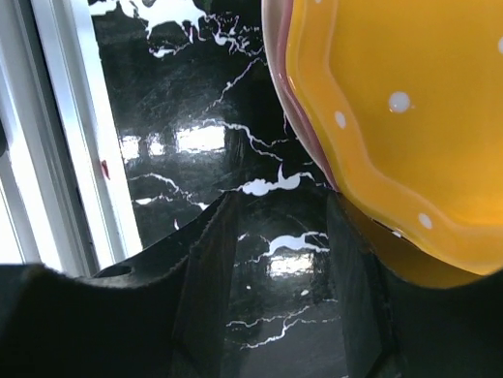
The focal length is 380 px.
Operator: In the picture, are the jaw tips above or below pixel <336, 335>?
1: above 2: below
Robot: 1
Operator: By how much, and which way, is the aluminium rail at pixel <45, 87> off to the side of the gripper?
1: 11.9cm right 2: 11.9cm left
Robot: 2
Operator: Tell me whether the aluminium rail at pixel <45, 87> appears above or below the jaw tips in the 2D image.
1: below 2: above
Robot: 2
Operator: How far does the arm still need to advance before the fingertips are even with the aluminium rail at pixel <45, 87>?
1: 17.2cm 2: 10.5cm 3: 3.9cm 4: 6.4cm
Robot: 4
